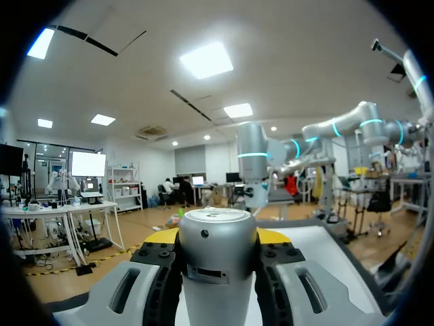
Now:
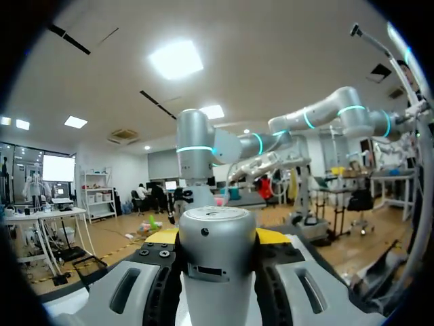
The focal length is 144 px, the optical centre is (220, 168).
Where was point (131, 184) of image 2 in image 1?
[158, 178]
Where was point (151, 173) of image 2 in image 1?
[178, 168]
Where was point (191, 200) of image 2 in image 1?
[251, 195]
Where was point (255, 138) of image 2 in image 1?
[293, 144]
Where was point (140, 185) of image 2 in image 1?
[167, 179]
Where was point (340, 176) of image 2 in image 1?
[363, 177]
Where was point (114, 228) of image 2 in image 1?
[140, 221]
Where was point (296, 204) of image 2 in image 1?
[320, 202]
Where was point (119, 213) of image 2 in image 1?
[144, 206]
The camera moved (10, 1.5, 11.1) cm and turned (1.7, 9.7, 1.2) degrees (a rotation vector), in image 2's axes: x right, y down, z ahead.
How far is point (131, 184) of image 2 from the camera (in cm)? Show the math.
Match in image 1: (158, 178)
Lens distortion: too large to triangulate
Depth by eye ≈ 481.9 cm
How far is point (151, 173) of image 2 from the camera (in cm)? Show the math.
Match in image 1: (178, 168)
Lens distortion: too large to triangulate
Depth by eye ≈ 531.8 cm
